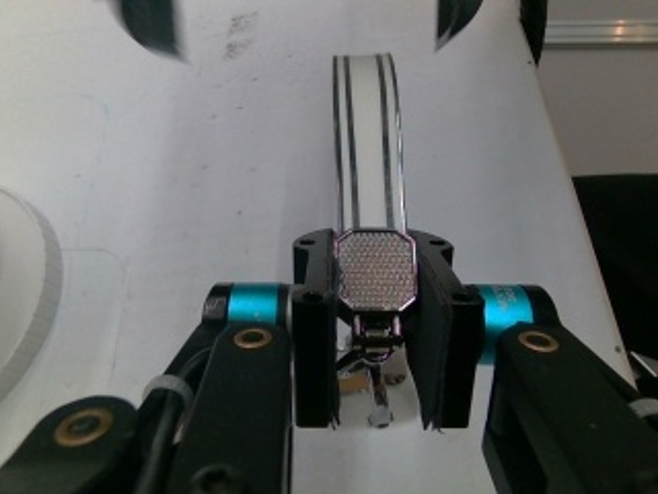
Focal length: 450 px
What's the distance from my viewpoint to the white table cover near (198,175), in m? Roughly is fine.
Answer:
0.29 m or so.
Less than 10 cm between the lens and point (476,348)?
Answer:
Yep
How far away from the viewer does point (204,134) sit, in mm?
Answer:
It's roughly 305 mm from the lens.
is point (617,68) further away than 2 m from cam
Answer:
Nope
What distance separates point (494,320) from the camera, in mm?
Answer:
About 77 mm from the camera.
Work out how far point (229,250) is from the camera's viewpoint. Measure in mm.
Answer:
I'd estimate 265 mm.
